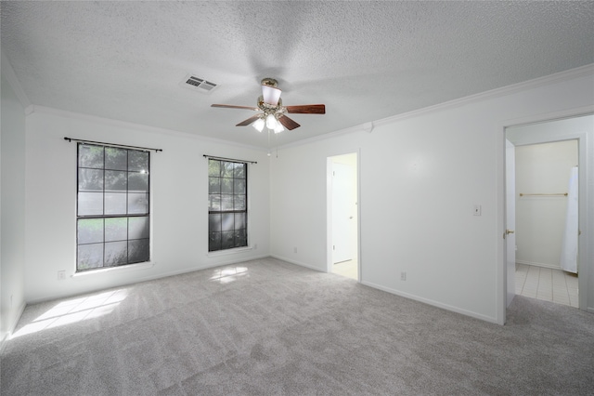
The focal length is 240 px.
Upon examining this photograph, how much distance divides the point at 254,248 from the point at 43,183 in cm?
353

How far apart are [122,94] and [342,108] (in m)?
2.62

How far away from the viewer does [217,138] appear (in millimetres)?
4695

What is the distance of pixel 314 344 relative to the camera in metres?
2.24

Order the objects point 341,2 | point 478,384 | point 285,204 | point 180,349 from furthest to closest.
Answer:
point 285,204 > point 180,349 > point 478,384 > point 341,2

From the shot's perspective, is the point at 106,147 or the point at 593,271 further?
the point at 106,147

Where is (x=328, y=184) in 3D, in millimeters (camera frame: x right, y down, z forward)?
(584, -253, 4527)

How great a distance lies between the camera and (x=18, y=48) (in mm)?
1915

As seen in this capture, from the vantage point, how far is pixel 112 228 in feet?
12.4

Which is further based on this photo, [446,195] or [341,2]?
[446,195]

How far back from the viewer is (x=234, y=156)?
5078 mm

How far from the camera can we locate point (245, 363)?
1.98m

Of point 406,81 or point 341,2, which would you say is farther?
point 406,81

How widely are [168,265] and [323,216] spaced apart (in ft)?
9.50

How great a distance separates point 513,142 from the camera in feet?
13.4

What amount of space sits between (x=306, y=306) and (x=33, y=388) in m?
2.40

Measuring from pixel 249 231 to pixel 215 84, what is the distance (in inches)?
136

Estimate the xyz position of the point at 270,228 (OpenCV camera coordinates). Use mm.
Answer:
(-625, 713, 5699)

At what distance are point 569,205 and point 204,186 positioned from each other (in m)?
6.61

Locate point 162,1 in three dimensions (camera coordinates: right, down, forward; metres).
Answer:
(-0.81, -1.18, 1.45)

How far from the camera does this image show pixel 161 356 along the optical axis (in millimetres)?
2074

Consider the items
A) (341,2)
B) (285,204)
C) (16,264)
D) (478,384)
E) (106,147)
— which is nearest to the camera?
(341,2)

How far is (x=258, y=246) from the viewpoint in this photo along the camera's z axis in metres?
5.47
